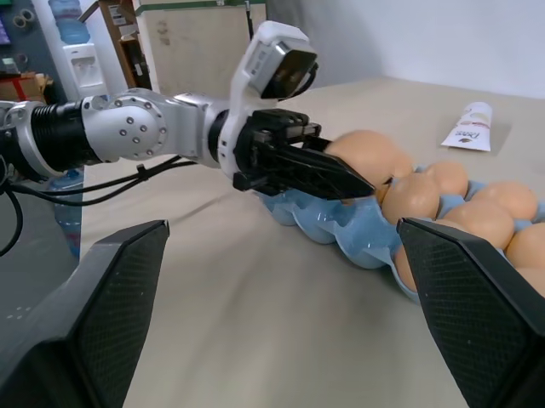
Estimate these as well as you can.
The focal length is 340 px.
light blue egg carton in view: YES.
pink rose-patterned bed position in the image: Can't see any pink rose-patterned bed.
